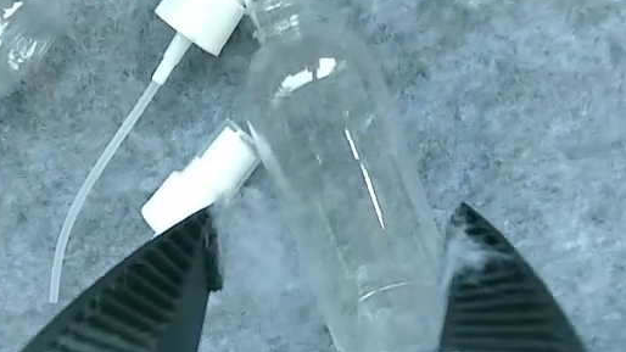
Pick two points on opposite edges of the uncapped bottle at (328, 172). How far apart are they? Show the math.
Real size ≈ 4.5 cm
Edge pixels: (278, 190), (407, 144)
Size in pixels = √((407 − 278)² + (190 − 144)²) = 137 px
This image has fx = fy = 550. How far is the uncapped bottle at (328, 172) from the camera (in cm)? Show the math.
Depth = focal length × real size ÷ size in pixels = 550 × 4.5 ÷ 137 = 18.1 cm
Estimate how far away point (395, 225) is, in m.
0.184
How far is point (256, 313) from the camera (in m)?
0.198
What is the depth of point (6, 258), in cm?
19.7
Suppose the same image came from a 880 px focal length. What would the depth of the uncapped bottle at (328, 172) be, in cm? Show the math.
Depth = focal length × real size ÷ size in pixels = 880 × 4.5 ÷ 137 = 28.9 cm
